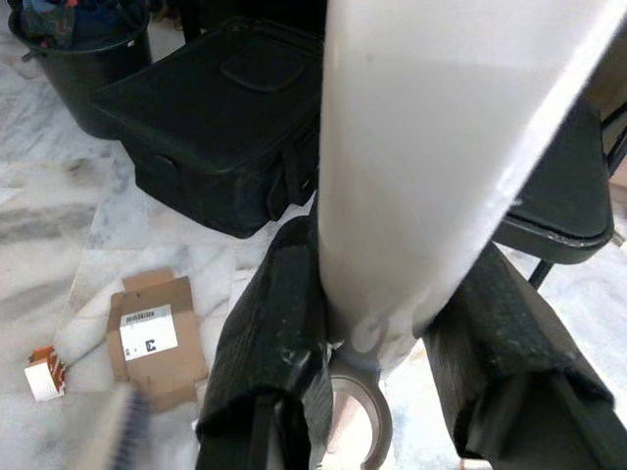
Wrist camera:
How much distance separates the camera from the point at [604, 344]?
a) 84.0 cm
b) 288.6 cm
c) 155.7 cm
a) 84.0 cm
